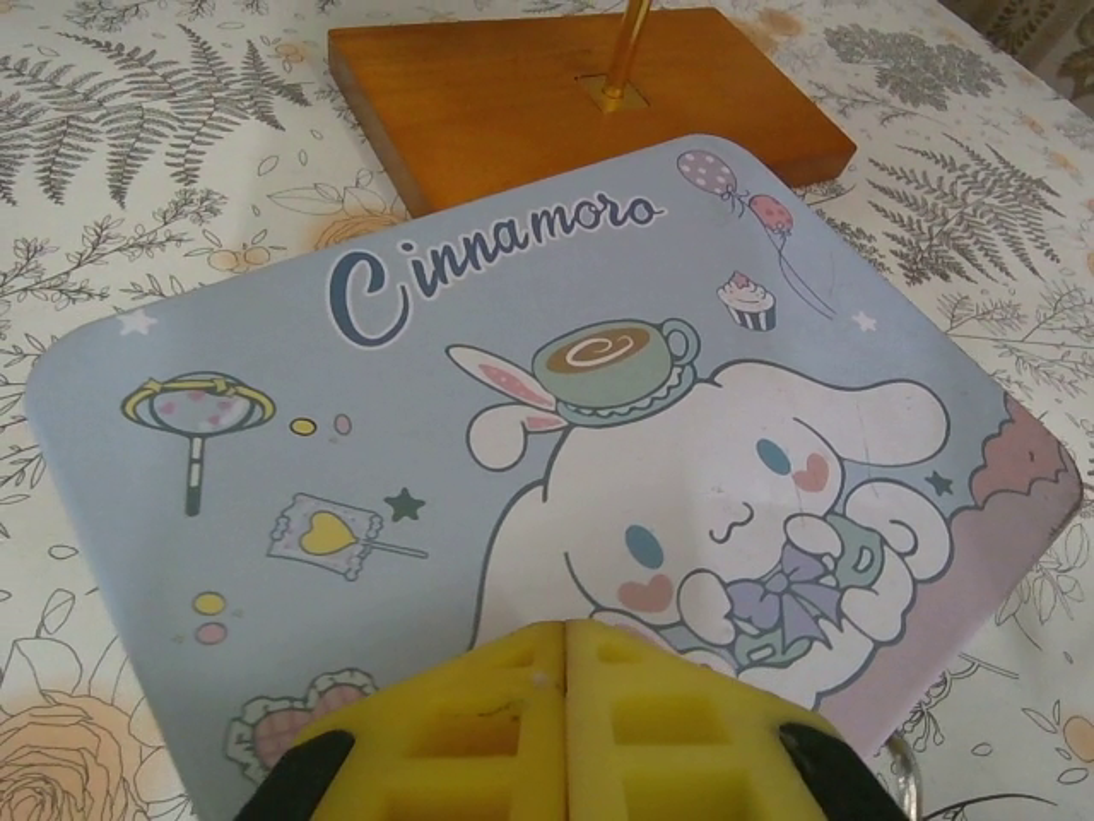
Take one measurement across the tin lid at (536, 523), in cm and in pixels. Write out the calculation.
True size: about 17.6 cm
Edges: (127, 652), (993, 381)
Apparent size = sqrt((993 - 127)^2 + (652 - 381)^2) = 907 px
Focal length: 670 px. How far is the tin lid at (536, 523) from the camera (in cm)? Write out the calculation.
Distance from the camera = focal length * true size / apparent size = 670 * 17.6 / 907 = 13.0 cm
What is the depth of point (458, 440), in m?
0.120
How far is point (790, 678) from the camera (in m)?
0.108
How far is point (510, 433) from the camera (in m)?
0.123
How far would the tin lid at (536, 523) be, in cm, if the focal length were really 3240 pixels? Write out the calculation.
Distance from the camera = focal length * true size / apparent size = 3240 * 17.6 / 907 = 62.9 cm
